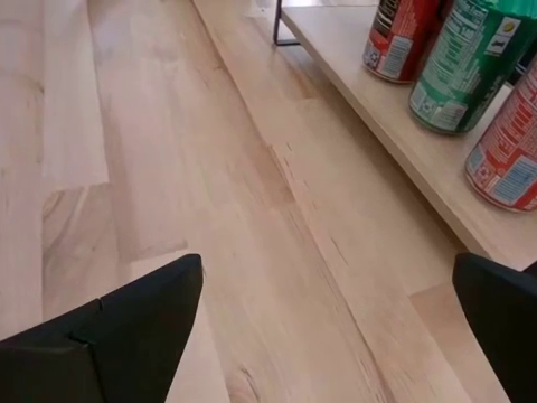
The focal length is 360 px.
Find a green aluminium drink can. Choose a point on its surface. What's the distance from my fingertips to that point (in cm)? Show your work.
Where the fingertips would meet: at (334, 265), depth ≈ 10.9 cm
Green aluminium drink can: at (491, 27), depth ≈ 24.6 cm
Forward = object depth - fingertip depth = 24.6 - 10.9 = 13.7 cm
Right of the fingertips ≈ 12.1 cm
Down from the fingertips ≈ -13.9 cm
Distance = √(forward² + right² + down²) = √(13.7² + 12.1² + (-13.9)²) = 23.0 cm
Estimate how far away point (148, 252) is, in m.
0.252
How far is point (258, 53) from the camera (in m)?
0.454
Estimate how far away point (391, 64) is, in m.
0.348
